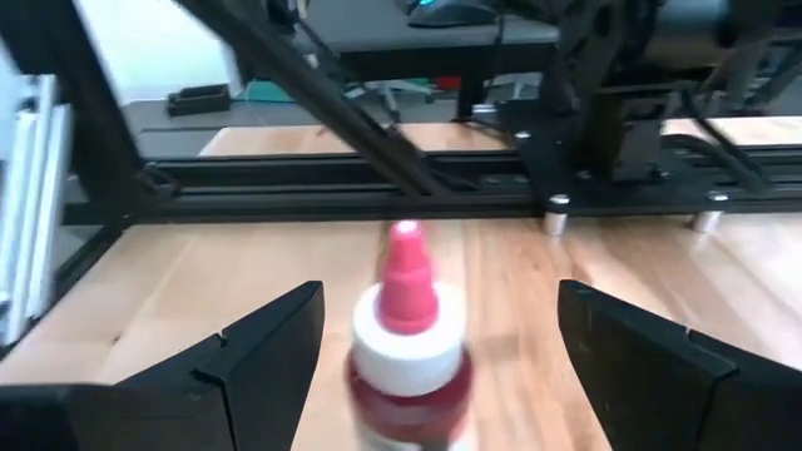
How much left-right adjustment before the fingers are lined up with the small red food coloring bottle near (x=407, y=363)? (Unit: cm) 1.0 to the left
